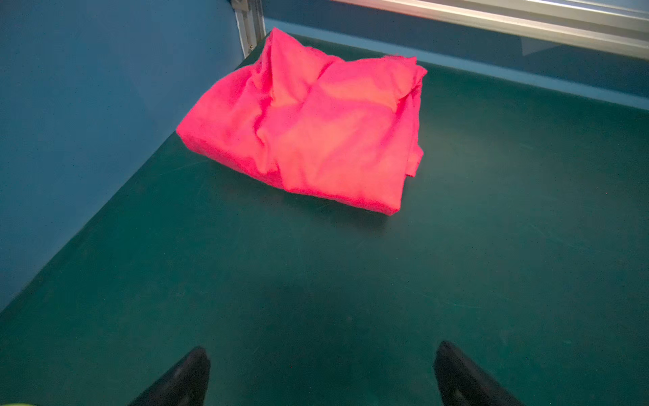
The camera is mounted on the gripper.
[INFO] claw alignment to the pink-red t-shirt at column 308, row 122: Left: 0.9cm, up: 6.5cm
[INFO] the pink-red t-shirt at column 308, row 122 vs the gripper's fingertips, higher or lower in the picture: Higher
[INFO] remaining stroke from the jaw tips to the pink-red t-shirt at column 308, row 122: 15.3cm
